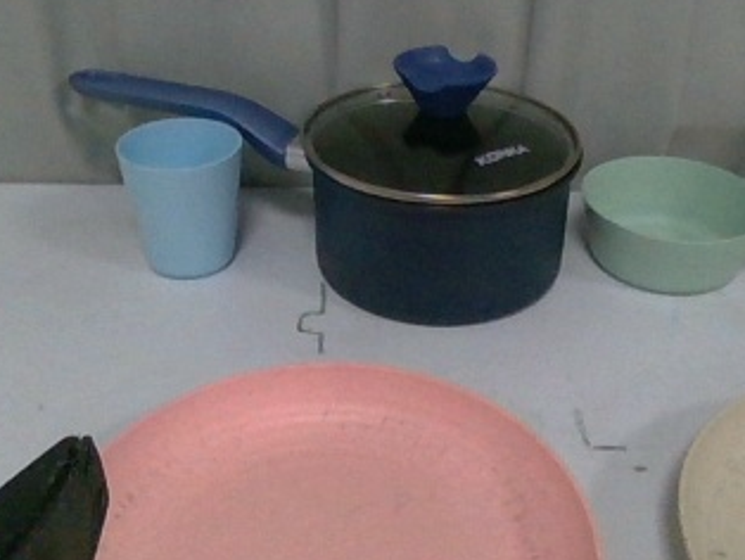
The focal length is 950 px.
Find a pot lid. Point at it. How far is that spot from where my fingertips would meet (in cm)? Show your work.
Where the fingertips would meet: pixel (467, 445), depth ~ 10.2 cm
Pot lid: pixel (371, 138), depth ~ 56.8 cm
Ahead = object depth - fingertip depth = 56.8 - 10.2 = 46.6 cm
Right of the fingertips ~ -1.7 cm
Down from the fingertips ~ -8.6 cm
Distance = sqrt(ahead**2 + right**2 + down**2) = sqrt(46.6**2 + (-1.7)**2 + (-8.6)**2) = 47.4 cm
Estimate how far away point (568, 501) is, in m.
0.41
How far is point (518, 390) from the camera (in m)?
0.52
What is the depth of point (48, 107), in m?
0.66
